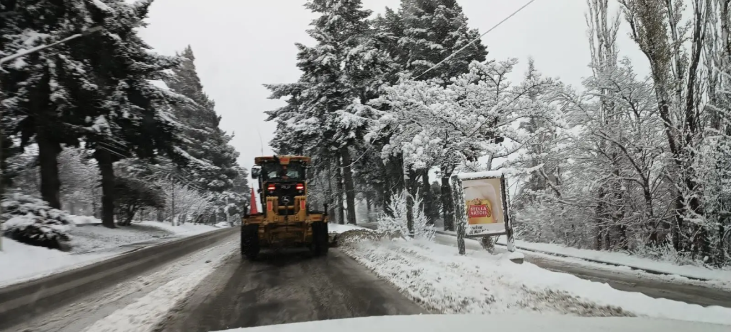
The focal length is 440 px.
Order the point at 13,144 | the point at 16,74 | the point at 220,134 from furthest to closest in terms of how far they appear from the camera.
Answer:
the point at 220,134 > the point at 13,144 > the point at 16,74

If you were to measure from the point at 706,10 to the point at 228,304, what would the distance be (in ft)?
43.2

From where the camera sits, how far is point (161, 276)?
9.84m

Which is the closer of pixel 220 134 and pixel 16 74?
pixel 16 74

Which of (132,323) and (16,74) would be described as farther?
(16,74)

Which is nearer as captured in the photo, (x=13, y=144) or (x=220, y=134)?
(x=13, y=144)

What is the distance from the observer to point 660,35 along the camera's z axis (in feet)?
37.4

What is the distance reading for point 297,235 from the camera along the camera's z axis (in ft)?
40.3

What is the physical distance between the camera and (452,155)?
1572 cm

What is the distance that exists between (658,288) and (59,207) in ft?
74.7

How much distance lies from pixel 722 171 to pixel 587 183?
172 inches

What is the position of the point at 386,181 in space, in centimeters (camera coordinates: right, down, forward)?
(154, 114, 3153)

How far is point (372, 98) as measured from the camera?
93.9 ft

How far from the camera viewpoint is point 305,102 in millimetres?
30594

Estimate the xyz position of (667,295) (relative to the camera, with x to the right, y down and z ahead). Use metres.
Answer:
(5.11, 2.19, 7.41)

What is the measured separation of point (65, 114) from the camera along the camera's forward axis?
18875 millimetres

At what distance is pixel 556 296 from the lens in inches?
243

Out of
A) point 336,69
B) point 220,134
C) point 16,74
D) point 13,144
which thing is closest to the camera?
point 16,74

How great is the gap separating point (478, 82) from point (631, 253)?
7.07 meters

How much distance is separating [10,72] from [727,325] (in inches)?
902

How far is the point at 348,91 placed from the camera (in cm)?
2822

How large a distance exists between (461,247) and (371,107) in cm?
1588

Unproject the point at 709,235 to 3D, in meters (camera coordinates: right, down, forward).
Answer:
(8.05, 1.63, 10.23)
